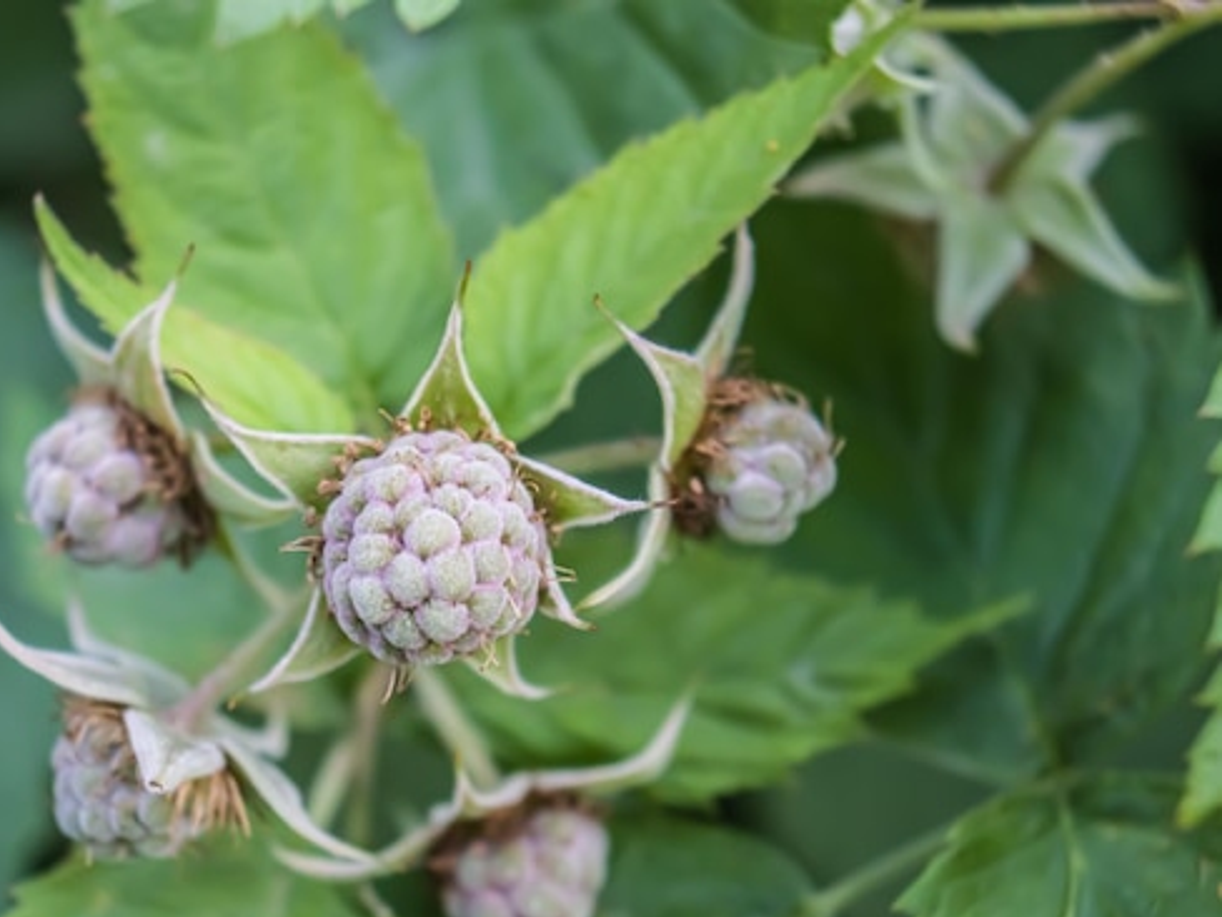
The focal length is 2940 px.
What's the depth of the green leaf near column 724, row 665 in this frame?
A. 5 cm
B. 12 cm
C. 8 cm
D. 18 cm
D. 18 cm
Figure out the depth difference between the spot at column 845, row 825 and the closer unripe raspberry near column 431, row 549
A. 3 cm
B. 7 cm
B. 7 cm
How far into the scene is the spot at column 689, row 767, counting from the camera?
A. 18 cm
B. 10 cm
A. 18 cm
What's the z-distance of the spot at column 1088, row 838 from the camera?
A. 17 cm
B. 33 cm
A. 17 cm
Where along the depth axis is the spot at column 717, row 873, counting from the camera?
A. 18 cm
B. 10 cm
A. 18 cm
